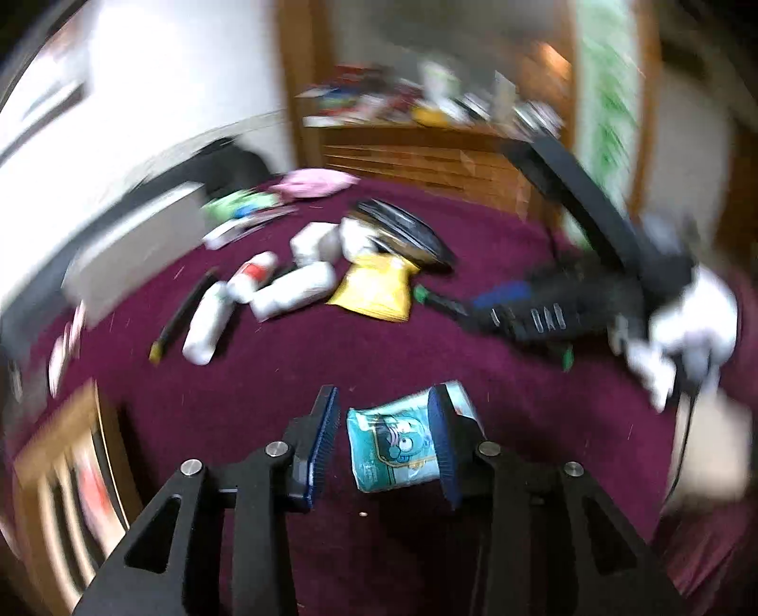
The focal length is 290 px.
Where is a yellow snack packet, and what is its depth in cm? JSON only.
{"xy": [374, 287], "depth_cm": 25.3}
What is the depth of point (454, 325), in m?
0.24
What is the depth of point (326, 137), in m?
1.18
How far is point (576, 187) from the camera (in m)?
0.11
